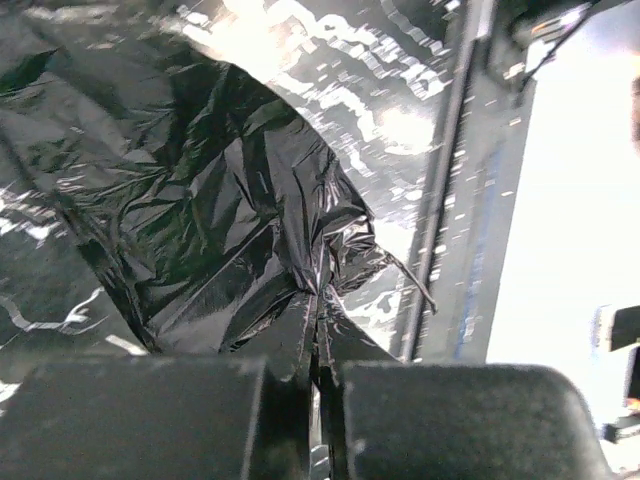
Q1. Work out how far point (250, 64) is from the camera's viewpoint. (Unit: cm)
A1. about 27.1 centimeters

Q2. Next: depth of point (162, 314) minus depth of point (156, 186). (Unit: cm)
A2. about -2.5 centimeters

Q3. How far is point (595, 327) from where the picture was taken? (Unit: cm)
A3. about 61.0 centimeters

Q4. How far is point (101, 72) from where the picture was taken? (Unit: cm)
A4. about 21.3 centimeters

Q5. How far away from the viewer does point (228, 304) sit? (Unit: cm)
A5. about 14.7 centimeters

